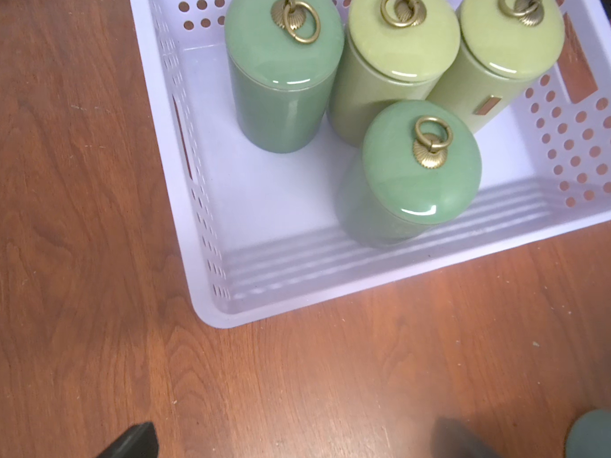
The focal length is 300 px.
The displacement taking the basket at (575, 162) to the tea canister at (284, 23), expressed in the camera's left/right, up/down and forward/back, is 25 cm to the left, 6 cm up and 8 cm back.
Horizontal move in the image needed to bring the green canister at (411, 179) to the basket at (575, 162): right.
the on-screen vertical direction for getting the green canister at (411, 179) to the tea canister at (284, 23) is up
